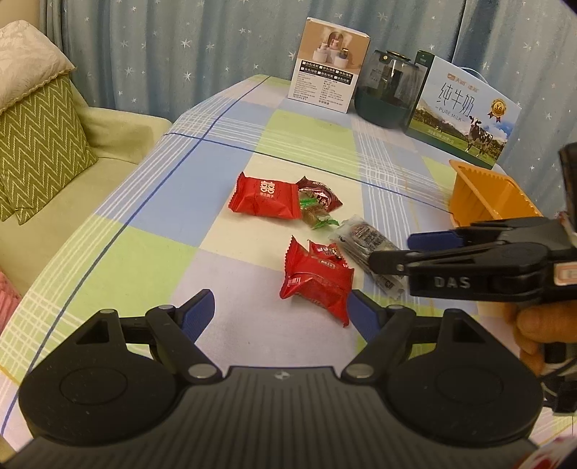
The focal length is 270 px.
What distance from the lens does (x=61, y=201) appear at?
0.623 metres

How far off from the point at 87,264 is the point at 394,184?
384mm

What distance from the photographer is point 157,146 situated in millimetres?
319

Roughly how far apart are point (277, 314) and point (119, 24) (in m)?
1.036

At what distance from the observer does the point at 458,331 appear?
76 millimetres

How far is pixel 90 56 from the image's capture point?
27.14 inches

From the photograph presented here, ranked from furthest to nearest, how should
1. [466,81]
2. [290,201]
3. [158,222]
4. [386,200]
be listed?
[466,81] > [386,200] > [290,201] > [158,222]

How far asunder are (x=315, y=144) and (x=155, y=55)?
0.759 metres

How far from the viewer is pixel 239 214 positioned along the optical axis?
0.850 feet

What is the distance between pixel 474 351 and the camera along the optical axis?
57 millimetres

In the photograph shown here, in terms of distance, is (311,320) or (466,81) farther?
(466,81)

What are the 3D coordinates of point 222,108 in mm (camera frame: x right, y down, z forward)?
(-102, -205, 423)

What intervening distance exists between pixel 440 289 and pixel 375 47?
0.777 metres

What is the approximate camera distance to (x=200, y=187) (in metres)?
0.277

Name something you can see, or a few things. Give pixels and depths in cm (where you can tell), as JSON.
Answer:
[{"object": "orange bin", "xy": [494, 197], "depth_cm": 36.5}, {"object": "dark glass jar", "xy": [390, 94]}, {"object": "clear grey packet", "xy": [364, 240]}, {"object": "milk carton box", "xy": [465, 112], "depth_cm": 46.0}, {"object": "big red packet", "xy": [265, 197], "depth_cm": 24.9}, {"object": "white product box", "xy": [330, 69], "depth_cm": 47.4}]

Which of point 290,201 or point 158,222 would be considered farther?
point 290,201

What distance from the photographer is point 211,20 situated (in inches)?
23.82

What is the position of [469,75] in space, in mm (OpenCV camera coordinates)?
(405, -328, 403)
